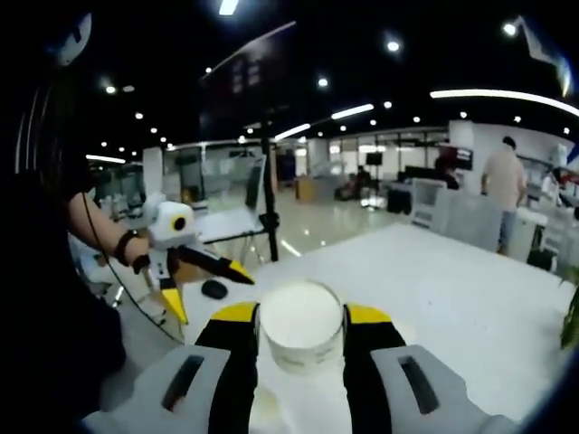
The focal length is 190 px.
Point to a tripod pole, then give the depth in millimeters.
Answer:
[269,199], 786 millimeters

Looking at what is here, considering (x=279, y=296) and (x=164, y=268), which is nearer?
(x=279, y=296)

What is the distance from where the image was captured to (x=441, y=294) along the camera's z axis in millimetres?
427

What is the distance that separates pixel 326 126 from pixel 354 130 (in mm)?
882

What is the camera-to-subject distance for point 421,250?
0.721 metres

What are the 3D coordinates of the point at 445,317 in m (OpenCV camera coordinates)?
(0.373, 0.249, 0.336)

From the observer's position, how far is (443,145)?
79.38 inches

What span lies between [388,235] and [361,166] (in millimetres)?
4979

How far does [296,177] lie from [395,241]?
16.704 feet

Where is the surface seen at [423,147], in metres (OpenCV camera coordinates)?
(3.685, -2.160, 4.536)

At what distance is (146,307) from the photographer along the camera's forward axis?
0.884 m

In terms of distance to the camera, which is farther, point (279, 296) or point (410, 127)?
point (410, 127)

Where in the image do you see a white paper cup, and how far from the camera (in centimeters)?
(301, 330), 9.9 centimeters

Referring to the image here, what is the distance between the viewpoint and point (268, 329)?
9.9 centimetres

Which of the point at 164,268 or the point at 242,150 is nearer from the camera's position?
the point at 164,268

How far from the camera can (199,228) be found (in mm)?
691

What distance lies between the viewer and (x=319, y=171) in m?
5.580

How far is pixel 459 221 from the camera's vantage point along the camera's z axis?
77.7 cm

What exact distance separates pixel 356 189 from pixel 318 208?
4.695ft
